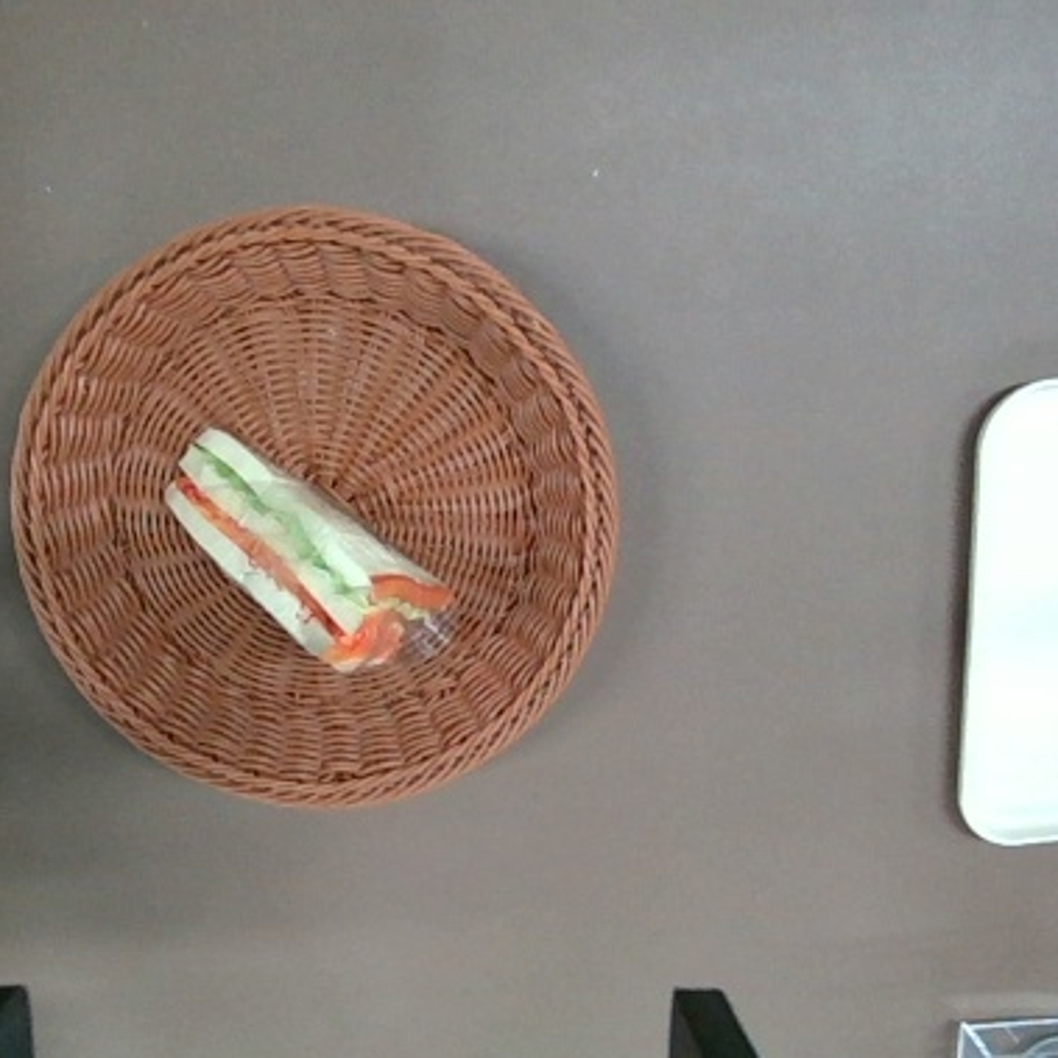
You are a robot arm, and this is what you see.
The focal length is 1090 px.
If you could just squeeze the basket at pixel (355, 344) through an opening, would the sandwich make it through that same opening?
Yes.
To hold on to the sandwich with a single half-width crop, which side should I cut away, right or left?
Right.
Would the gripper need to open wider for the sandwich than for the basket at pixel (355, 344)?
No.
